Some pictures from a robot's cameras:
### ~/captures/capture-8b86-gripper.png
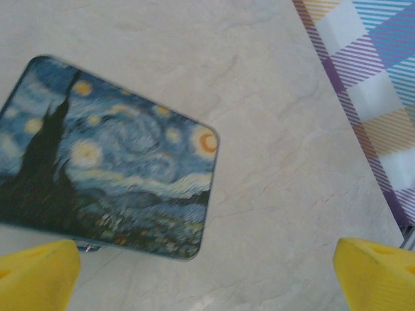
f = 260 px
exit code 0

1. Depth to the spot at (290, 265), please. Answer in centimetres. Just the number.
36.1
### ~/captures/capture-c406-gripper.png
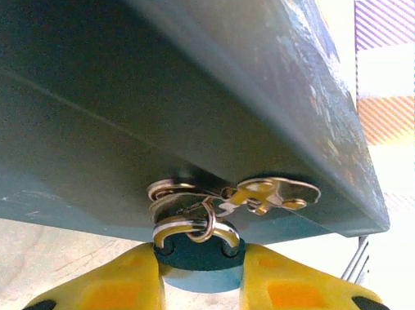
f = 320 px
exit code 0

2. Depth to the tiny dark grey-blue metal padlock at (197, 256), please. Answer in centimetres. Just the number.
8.5
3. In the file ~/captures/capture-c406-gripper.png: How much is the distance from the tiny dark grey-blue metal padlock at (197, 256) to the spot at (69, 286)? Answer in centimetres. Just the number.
3.2
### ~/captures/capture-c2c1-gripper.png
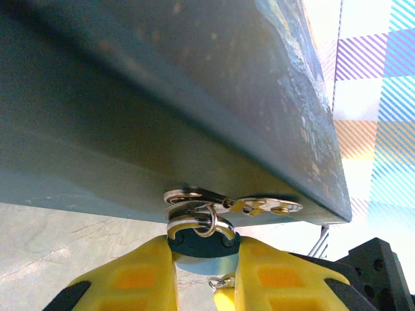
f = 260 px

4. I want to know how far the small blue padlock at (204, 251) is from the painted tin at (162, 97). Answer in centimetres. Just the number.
6.3
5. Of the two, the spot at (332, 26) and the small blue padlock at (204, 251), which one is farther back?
spot at (332, 26)
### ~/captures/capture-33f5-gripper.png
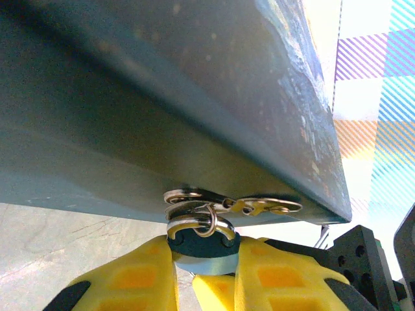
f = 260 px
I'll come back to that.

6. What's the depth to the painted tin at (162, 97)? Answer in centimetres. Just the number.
3.3
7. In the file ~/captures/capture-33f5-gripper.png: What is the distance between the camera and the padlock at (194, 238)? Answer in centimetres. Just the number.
8.7
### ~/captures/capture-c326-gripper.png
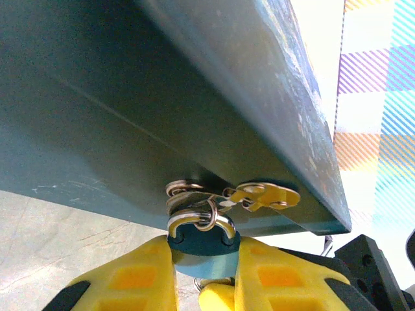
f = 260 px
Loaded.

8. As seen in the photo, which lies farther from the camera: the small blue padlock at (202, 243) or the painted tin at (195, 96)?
small blue padlock
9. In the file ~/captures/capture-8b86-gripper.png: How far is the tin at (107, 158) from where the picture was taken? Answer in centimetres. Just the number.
20.2
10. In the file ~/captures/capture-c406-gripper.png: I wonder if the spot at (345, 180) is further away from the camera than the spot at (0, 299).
Nope.
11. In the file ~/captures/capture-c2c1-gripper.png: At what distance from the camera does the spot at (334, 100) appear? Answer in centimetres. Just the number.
57.8
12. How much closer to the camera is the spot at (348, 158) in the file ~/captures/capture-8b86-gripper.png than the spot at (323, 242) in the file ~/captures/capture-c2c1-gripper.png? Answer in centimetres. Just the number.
8.2
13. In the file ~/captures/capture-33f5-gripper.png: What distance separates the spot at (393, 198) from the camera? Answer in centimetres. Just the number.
53.4
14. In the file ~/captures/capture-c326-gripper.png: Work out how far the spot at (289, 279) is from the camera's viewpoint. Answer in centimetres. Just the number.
7.0
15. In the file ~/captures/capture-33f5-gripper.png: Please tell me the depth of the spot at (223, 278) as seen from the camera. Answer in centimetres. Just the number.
12.3
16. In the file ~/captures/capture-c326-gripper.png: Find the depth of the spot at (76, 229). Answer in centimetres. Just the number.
13.5
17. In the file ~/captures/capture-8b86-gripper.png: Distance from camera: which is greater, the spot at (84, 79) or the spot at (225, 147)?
spot at (225, 147)
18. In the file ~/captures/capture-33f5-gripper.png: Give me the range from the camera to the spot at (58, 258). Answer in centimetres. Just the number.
12.5
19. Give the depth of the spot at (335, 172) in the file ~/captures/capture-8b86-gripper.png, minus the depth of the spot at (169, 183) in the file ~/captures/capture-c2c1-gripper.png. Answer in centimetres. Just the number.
41.0
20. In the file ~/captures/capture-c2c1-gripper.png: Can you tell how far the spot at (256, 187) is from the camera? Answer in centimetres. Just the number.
6.2
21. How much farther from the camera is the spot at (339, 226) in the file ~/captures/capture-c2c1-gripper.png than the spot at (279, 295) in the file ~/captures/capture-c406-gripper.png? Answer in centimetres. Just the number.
54.0
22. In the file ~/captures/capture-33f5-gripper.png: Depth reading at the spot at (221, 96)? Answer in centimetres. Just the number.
4.3
